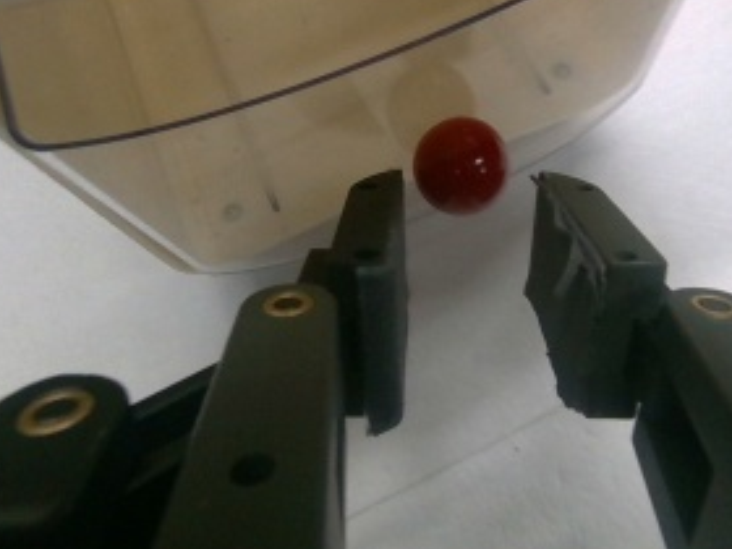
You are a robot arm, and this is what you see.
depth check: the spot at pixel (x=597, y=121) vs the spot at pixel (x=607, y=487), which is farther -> The spot at pixel (x=597, y=121).
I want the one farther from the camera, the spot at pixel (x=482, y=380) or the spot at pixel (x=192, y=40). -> The spot at pixel (x=192, y=40) is farther.
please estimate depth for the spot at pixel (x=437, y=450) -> I'd estimate 14 centimetres.
